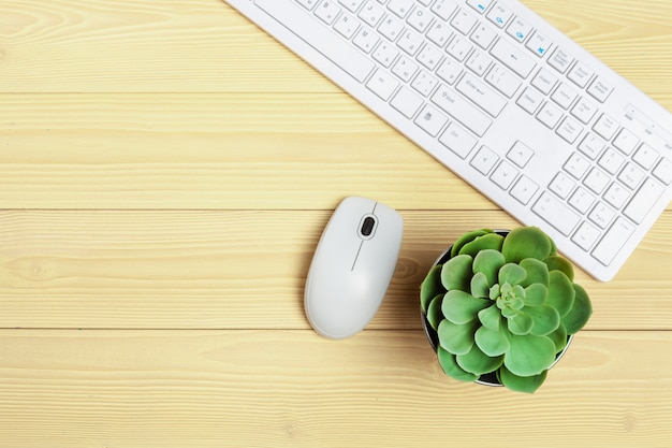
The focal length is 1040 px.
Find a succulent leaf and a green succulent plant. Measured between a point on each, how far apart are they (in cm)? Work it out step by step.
Succulent leaf: pixel (526, 245), depth ≈ 73.3 cm
Green succulent plant: pixel (504, 306), depth ≈ 71.6 cm
Difference across the image ≈ 4.6 cm
Depth difference = 73.3 - 71.6 = 1.7 cm
Distance = √(difference across the image² + depth difference²) = √(4.6² + 1.7²) = 4.9 cm
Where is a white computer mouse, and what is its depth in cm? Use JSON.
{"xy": [352, 266], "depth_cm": 78.5}
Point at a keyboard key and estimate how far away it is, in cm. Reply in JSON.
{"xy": [462, 111], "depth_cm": 81.6}
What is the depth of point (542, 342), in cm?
72.4
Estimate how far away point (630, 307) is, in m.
0.82
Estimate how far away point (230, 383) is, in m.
0.82
